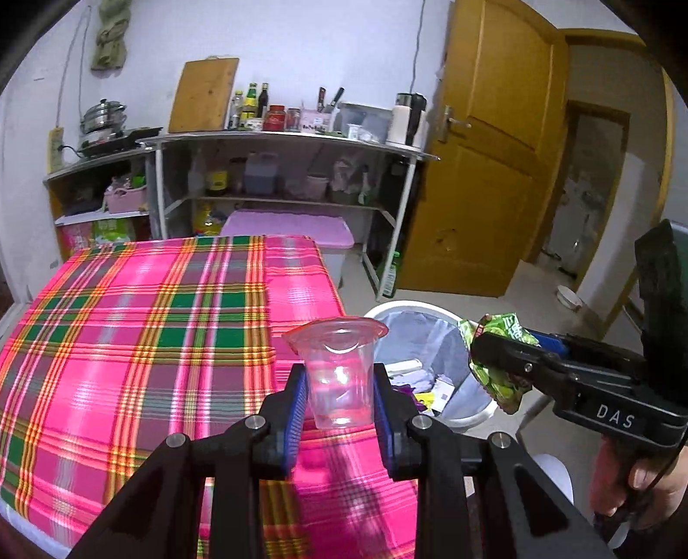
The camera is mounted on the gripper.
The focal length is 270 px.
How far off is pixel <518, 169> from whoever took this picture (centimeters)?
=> 112cm.
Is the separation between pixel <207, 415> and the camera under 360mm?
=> Yes.
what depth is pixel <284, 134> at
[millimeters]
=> 818mm.
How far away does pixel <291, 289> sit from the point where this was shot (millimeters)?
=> 392mm.
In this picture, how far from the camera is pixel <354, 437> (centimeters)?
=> 21cm.
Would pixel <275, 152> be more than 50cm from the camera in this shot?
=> Yes.
